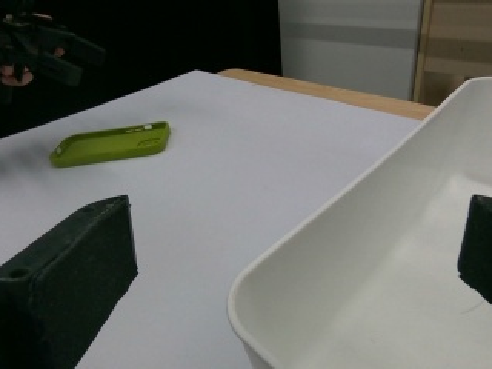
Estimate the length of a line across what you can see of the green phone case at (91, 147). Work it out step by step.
Physical span ≈ 15.6 cm
Endpoints: (50, 154), (167, 136)
Span in the image = √((167 − 50)² + (154 − 136)²) = 118 px
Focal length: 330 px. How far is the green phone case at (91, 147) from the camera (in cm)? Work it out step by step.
Distance from the camera = focal length × physical span ÷ span in the image = 330 × 15.6 ÷ 118 = 43.6 cm
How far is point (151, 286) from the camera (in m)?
0.25
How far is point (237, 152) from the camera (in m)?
0.41
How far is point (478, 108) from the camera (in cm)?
26.9
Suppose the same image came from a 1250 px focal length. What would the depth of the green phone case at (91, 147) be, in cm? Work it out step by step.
Distance from the camera = focal length × physical span ÷ span in the image = 1250 × 15.6 ÷ 118 = 165.3 cm
